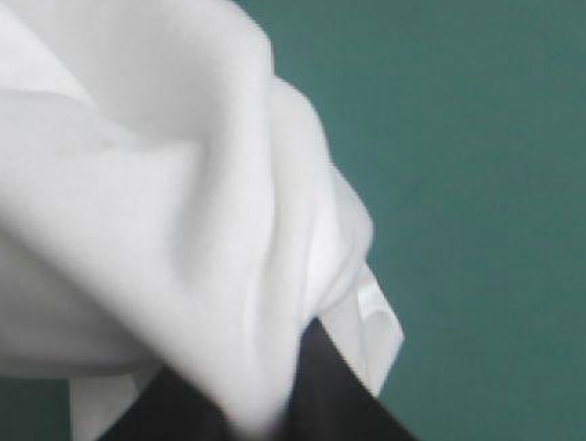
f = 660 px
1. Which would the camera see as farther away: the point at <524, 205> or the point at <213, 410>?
The point at <524, 205>
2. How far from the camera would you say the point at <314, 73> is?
14 inches
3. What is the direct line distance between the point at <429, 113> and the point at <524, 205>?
3 inches
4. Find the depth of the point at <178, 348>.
3 inches
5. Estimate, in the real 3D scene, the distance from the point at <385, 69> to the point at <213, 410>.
13 inches
